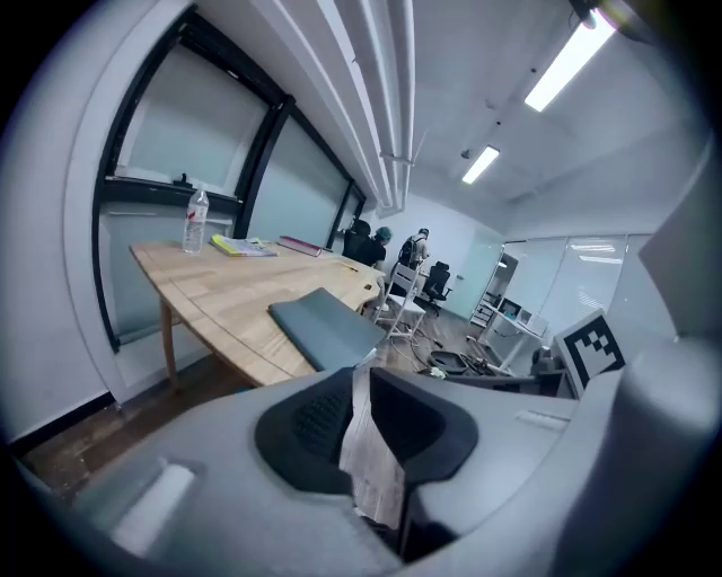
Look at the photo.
Tell me how far it is between pixel x=377, y=343 and the notebook seen at x=320, y=328. In cm, please. Don't use digits.
twelve centimetres
From pixel x=395, y=241, how far is pixel x=472, y=298 (cm)? Don't use digits.
two hundred forty-nine centimetres
Find the depth of the notebook seen at x=320, y=328. In cm, please. Don't use digits.
thirty-three centimetres
Depth to pixel x=208, y=290, please. In cm, please. Don't use digits.
thirty-one centimetres
What depth would a depth sensor at the camera report for pixel x=348, y=272 (cm)? Don't use digits.
one hundred one centimetres
Quick one: how much further out is pixel x=472, y=298 than pixel x=352, y=186 (cm)? Don't use digits.
one hundred forty-eight centimetres
